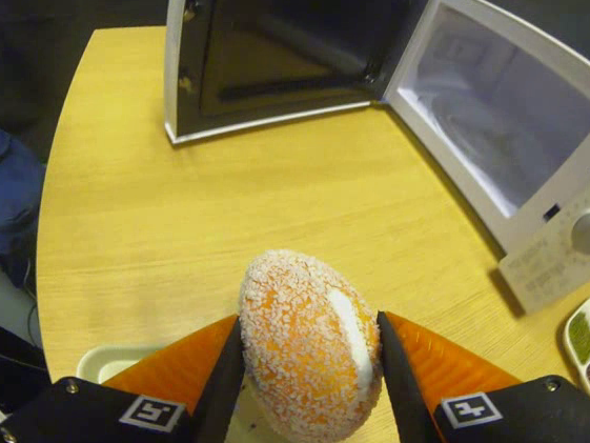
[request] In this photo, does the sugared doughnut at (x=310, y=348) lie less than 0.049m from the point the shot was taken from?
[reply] no
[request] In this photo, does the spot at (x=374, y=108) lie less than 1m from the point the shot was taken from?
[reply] yes
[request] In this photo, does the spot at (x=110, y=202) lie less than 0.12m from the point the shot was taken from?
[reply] no
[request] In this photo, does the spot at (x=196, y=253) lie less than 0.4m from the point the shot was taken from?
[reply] yes
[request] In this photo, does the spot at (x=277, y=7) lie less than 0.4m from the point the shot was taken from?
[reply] yes
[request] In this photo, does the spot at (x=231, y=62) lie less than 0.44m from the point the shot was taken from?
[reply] yes
